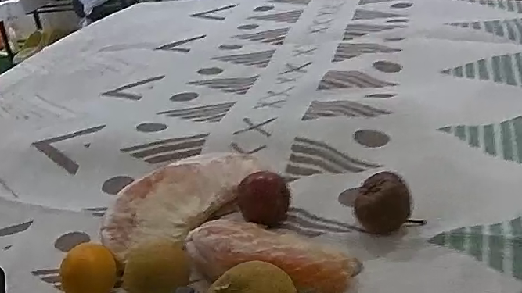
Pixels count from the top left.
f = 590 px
Prompt: Estimate how far from the lens the yellow-green fruit located at (156, 269) is. In centimetres, please.
Response: About 21.7 centimetres.

Prompt: the dark round fruit located at (383, 202), width
In centimetres, please.
Response: About 2.6 centimetres.

Prompt: Checking: how far is the dark round fruit located at (383, 202) from my camera right now, in centimetres?
Response: About 23.5 centimetres.

